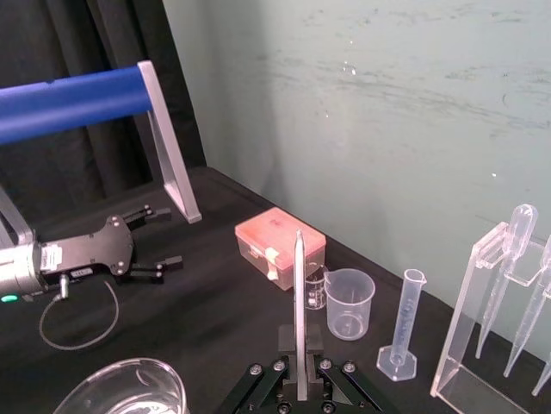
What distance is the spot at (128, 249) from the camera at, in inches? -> 15.6
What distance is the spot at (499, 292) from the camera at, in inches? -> 10.0
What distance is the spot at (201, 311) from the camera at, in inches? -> 17.9
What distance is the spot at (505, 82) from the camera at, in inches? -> 20.0
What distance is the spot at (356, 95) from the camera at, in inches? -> 29.1
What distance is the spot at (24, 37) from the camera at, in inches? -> 36.7
